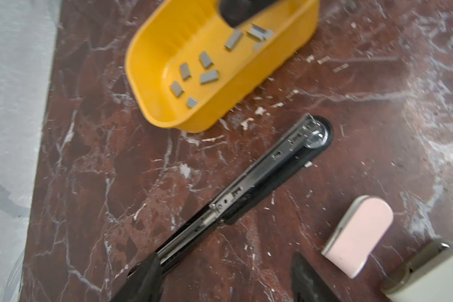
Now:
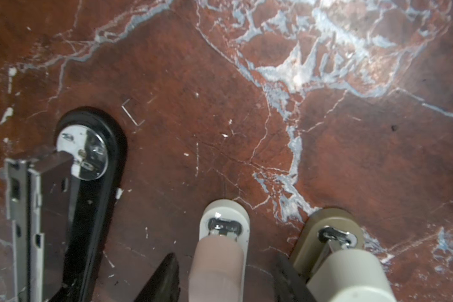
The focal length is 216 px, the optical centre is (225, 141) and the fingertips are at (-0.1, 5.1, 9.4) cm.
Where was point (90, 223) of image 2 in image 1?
[285, 169]
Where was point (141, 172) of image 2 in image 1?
[329, 159]
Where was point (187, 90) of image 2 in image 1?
[382, 134]
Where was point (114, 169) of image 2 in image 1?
[319, 150]
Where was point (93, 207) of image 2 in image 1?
[296, 160]
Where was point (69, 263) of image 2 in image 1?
[258, 184]
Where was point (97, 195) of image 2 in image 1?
[303, 156]
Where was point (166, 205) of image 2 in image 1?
[333, 184]
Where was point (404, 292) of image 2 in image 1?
out of view
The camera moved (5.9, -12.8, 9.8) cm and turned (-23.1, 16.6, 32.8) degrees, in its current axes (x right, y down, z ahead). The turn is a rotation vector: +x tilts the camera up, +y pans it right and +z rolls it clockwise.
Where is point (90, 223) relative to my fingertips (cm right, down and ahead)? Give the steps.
In image 1: (285, 169)
Lens distortion: small
With the camera's turn undone = (285, 169) rotated by (23.1, -16.6, -32.8) degrees = (205, 65)
Shift in y = 65 − 223 = -158 px
Pixels from centre = 65 − 141 = -76 px
Depth = (focal length × move down − pixels from centre × move ahead) ÷ shift = (216 × (-12.8) − (-76) × 9.8) ÷ (-158) = (-2764.8 − (-744.8)) ÷ (-158) = -2020 ÷ (-158) = 12.8 cm
Right of the camera ≈ -8.0 cm
Down from the camera ≈ 4.5 cm
Offset = (right, down, depth) − fingertips = (-8.0, 4.5, 12.8) − (-0.1, 5.1, 9.4) = (-7.9, -0.6, 3.4) cm
Is that point where the fingertips would close? no
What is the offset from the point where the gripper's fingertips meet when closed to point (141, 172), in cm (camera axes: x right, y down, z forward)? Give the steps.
In image 1: (329, 159)
Lens distortion: small
With the camera's turn undone = (329, 159) rotated by (23.1, -16.6, -32.8) degrees = (237, 32)
Shift in y = 32 − 172 = -140 px
Pixels from centre = 32 − 141 = -109 px
Depth = (focal length × move down − pixels from centre × move ahead) ÷ shift = (216 × (-12.8) − (-109) × 9.8) ÷ (-140) = (-2764.8 − (-1068.2)) ÷ (-140) = -1696.6 ÷ (-140) = 12.1 cm
Right of the camera = (x − centre x) × depth ÷ focal length = (141 − 225) × 12.1 ÷ 216 = -4.7 cm
Down from the camera = (y − centre y) × depth ÷ focal length = (172 − 141) × 12.1 ÷ 216 = 1.7 cm
Offset = (right, down, depth) − fingertips = (-4.7, 1.7, 12.1) − (-0.1, 5.1, 9.4) = (-4.6, -3.4, 2.7) cm
Is that point where the fingertips would close? no
